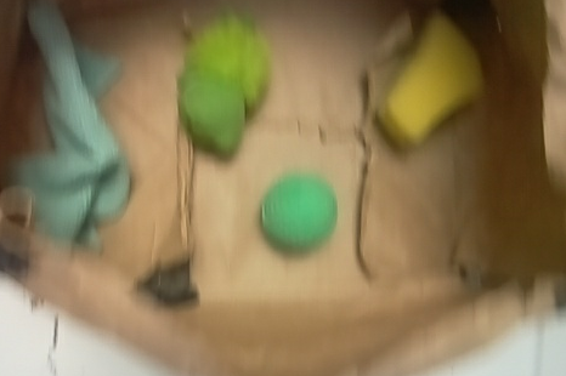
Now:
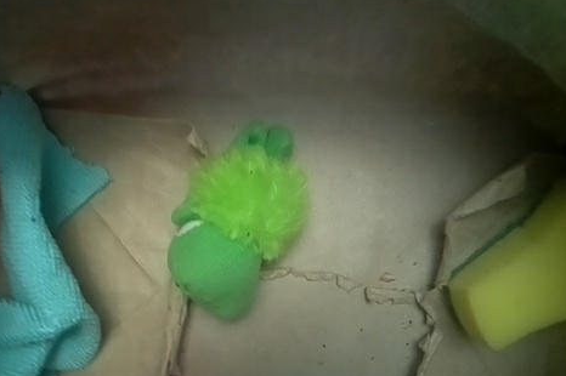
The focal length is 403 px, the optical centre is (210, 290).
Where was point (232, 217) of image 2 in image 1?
[222, 68]
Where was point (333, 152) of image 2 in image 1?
[284, 31]
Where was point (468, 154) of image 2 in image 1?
[376, 24]
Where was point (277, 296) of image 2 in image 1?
[257, 141]
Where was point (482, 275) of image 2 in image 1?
[394, 92]
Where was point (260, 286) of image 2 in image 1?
[245, 131]
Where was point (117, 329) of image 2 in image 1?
[140, 182]
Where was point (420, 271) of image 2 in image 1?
[356, 109]
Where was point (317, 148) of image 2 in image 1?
[272, 30]
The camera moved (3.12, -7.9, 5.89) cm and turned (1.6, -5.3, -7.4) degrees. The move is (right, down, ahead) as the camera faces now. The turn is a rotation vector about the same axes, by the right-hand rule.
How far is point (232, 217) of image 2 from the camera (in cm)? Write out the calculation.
Match in image 1: (222, 68)
Lens distortion: too large to triangulate
Estimated depth ≈ 14.1 cm
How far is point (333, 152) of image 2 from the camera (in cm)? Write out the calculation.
Match in image 1: (284, 31)
Lens distortion: too large to triangulate
Estimated depth ≈ 16.6 cm
